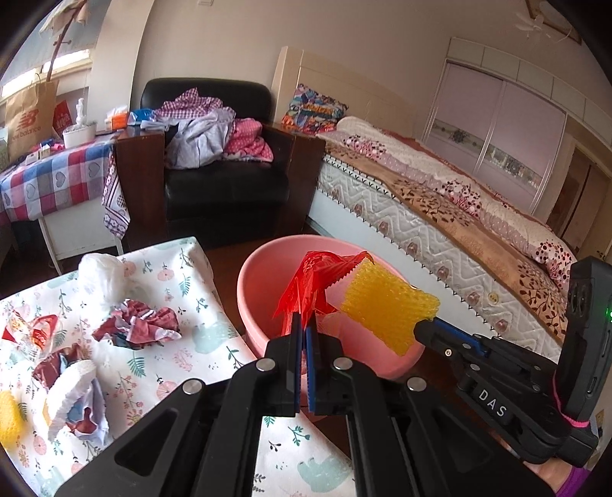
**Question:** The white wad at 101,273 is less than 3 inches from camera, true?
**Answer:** no

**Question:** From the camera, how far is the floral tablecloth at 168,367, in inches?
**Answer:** 7

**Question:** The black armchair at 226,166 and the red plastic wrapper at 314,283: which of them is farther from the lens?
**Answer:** black armchair

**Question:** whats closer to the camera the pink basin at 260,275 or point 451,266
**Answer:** pink basin at 260,275

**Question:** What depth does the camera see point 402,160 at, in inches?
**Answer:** 42

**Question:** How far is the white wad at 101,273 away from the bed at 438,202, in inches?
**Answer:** 40

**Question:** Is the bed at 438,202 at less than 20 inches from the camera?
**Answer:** no

